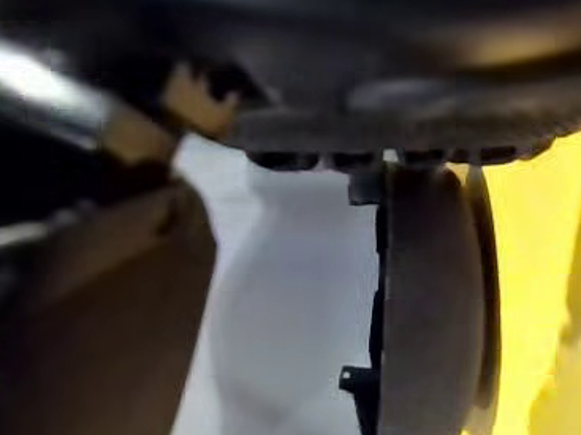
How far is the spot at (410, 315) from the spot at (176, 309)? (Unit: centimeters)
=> Approx. 12.4 cm
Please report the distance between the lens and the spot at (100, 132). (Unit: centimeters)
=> Approx. 5.3 cm
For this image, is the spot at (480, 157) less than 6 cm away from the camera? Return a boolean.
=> False
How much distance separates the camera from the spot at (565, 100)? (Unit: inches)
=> Approx. 2.3 in
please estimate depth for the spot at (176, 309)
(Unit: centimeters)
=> Approx. 6.1 cm
